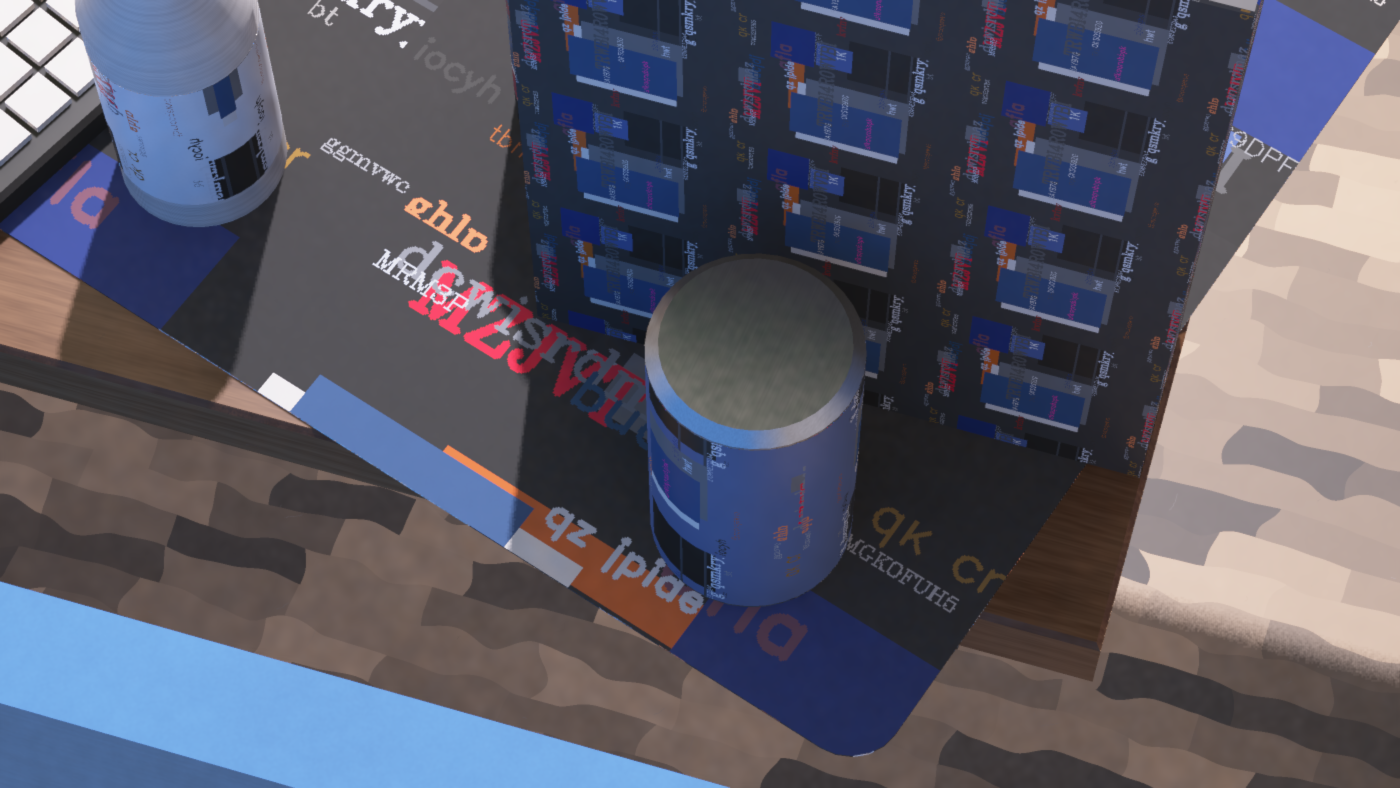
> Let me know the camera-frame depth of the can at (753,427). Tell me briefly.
Estimated at 100 cm.
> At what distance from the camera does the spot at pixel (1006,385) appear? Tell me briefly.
Its depth is about 110 cm.
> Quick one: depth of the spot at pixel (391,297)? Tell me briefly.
Approximately 116 cm.
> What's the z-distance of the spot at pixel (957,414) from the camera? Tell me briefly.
113 cm from the camera.
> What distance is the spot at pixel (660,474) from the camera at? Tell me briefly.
About 106 cm.
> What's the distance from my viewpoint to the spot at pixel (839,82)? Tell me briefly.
The spot at pixel (839,82) sits about 97 cm away.
